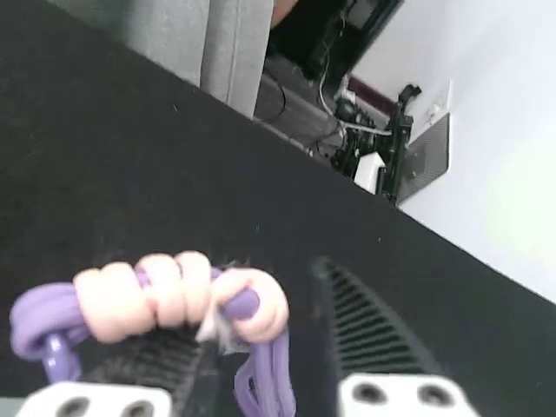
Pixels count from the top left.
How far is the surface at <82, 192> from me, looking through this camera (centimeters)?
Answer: The depth is 28.0 centimeters.
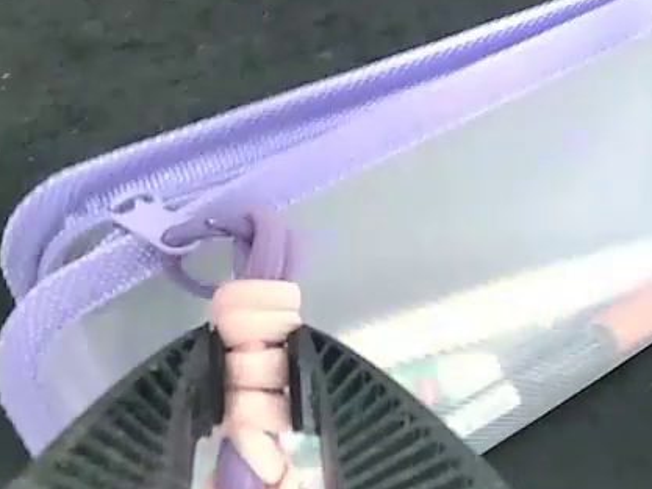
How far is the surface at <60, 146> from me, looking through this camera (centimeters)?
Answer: The depth is 22.4 centimeters.
